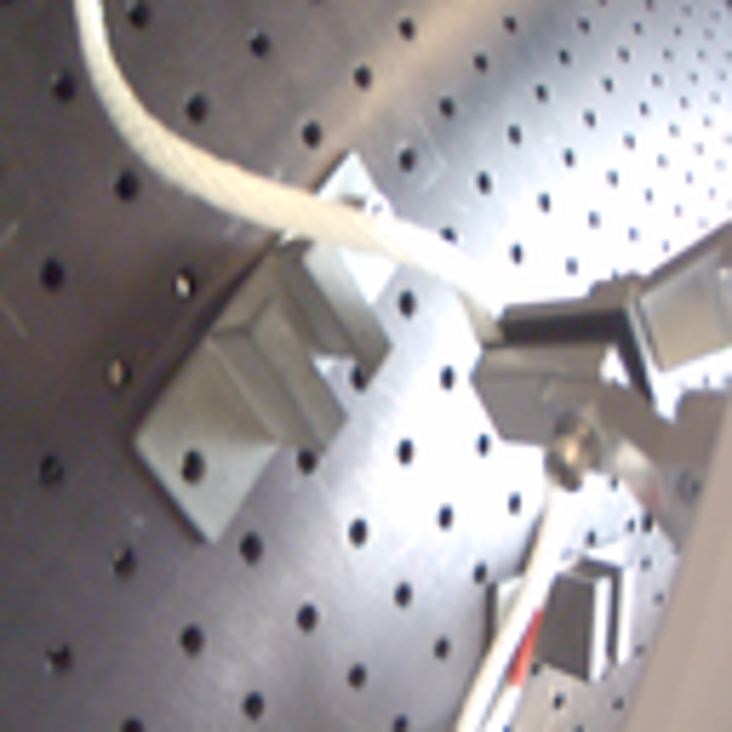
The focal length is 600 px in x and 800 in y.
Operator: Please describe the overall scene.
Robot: The view shows a shiny metal surface covered with regularly spaced holes, on which angular metal brackets rest. A pale cord curves across one of the brackets towards a metallic assembly on the right, and a thinner white cord with a red section runs below that assembly. Bright light reflects strongly from the surface towards the upper right.
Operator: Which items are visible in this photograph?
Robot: A perforated metal surface, metal brackets, a pale rope-like cord, a thinner white cord with a red section, and part of a metallic device are visible.
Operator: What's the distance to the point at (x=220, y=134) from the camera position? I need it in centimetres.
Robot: I'd say 15.2 cm.
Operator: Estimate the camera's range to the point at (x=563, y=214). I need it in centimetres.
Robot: Depth: 23.7 cm.
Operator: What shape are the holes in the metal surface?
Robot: The holes are round.
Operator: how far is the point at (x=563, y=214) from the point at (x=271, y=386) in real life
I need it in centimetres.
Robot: ~15.2 cm
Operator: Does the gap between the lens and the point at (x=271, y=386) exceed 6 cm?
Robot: yes
